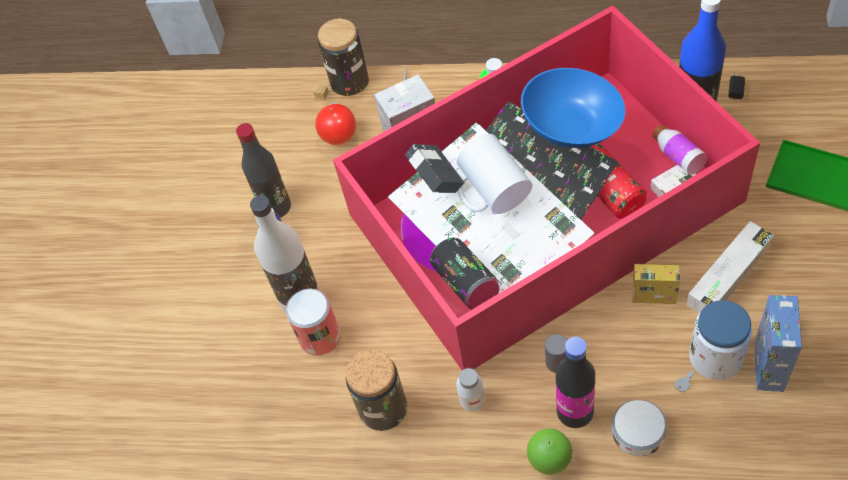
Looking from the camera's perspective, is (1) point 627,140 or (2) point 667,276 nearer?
(2) point 667,276

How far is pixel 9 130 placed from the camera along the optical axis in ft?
7.186

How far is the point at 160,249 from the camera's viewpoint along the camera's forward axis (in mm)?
1980

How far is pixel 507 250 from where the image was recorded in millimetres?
1793

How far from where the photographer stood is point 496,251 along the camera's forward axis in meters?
1.794

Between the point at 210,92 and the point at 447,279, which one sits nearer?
the point at 447,279

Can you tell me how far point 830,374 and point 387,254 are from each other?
0.754 m

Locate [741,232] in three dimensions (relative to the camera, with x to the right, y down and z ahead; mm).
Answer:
(544, -13, 1808)

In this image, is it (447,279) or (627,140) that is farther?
(627,140)

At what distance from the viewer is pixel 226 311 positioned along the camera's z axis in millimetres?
1889

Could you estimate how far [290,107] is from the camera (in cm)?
213.5

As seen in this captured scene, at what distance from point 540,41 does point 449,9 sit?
31.3 cm

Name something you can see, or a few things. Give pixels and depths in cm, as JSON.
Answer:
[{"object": "bottle", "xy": [575, 385], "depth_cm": 157.0}, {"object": "box", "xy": [434, 168], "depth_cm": 179.1}]

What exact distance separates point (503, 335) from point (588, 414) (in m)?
0.190

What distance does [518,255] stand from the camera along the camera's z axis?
1787mm

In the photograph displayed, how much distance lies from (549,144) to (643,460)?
0.577 metres

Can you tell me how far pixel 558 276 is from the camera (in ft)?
5.559

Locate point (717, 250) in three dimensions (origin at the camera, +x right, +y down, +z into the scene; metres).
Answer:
(0.512, 0.018, 1.841)
